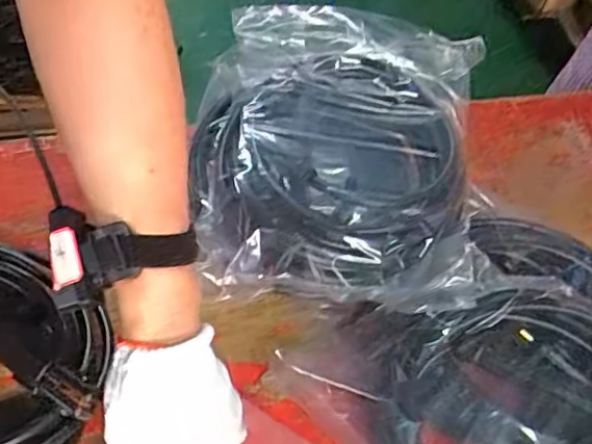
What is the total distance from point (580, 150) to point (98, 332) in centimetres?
58.2

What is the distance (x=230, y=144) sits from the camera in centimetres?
56.9

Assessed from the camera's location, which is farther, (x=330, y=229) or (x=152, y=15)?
(x=330, y=229)

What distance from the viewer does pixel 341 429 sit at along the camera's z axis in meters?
0.52

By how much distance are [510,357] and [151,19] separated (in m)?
0.37

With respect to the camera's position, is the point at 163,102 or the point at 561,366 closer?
the point at 163,102

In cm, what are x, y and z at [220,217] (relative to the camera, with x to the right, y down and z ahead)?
(-6.8, -0.4, 55.6)

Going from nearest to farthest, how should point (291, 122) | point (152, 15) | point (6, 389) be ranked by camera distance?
point (152, 15) < point (6, 389) < point (291, 122)

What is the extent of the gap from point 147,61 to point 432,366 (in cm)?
31.0

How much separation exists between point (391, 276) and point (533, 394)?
0.465 ft

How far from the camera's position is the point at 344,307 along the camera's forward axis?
577 millimetres

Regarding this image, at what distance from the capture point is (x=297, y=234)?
1.682ft

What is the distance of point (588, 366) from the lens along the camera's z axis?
20.56 inches

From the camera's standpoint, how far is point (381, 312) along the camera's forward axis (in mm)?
545

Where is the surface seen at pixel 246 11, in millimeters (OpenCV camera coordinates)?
(-48, -196, 607)

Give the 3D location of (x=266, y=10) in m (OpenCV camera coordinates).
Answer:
(-0.029, -0.196, 0.607)

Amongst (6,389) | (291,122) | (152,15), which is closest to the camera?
(152,15)

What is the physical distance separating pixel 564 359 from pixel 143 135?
38.1 cm

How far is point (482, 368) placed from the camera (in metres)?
0.51

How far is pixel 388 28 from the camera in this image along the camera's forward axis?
0.67 m

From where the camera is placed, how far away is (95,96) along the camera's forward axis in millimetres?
386

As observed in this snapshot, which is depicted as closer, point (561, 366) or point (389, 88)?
point (561, 366)

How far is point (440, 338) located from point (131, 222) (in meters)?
0.26
